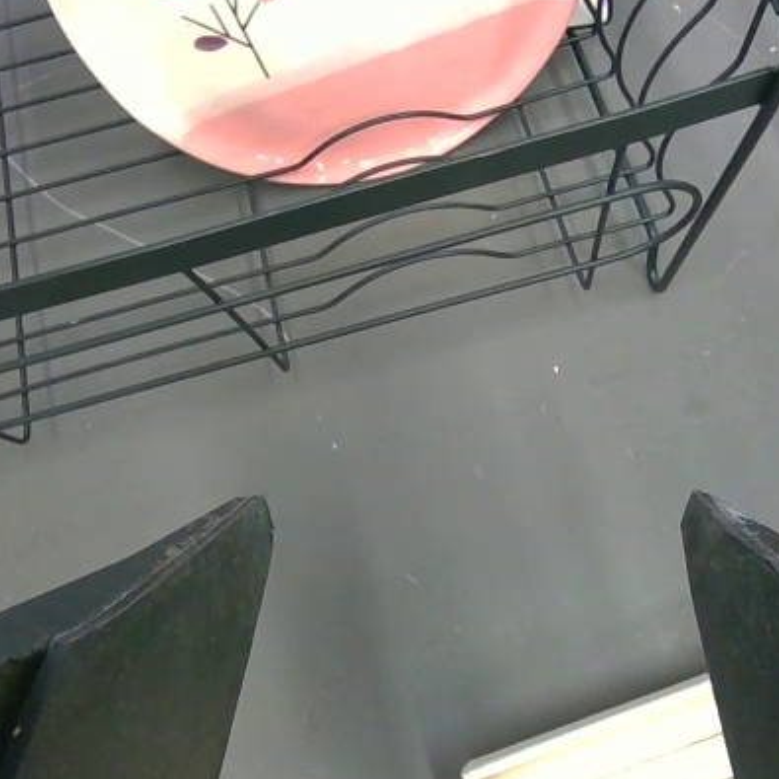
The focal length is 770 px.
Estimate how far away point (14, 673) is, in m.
0.07
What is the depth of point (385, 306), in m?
0.36
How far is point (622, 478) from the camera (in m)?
0.33
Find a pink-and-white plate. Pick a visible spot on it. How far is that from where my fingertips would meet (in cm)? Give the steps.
Where the fingertips would meet: pixel (472, 516), depth ≈ 14.9 cm
Pink-and-white plate: pixel (245, 50), depth ≈ 31.8 cm
Ahead = object depth - fingertip depth = 31.8 - 14.9 = 16.9 cm
Right of the fingertips ≈ -9.3 cm
Down from the fingertips ≈ -17.2 cm
Straight-line distance = √(ahead² + right² + down²) = √(16.9² + (-9.3)² + (-17.2)²) = 25.8 cm
